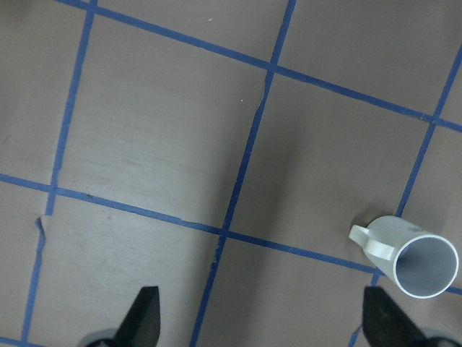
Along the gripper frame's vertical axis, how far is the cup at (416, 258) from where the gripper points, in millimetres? It's 95 mm down.
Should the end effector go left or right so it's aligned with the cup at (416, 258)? Looks like right.
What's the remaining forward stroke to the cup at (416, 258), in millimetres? About 305 mm, forward only.
